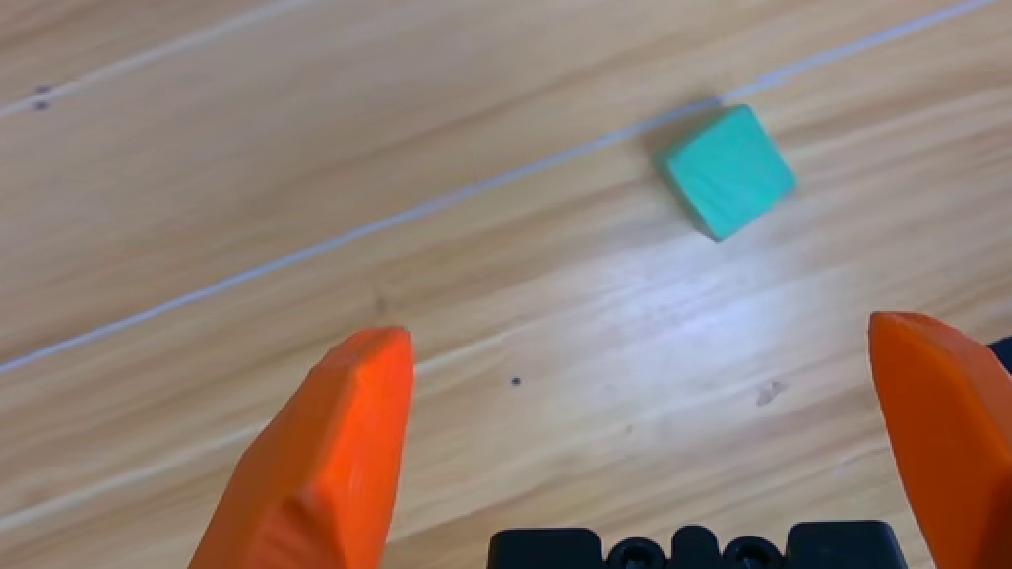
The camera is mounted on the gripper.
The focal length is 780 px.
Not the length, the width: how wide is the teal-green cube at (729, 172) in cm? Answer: 4.2 centimeters
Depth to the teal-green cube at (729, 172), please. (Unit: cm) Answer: 30.7 centimeters
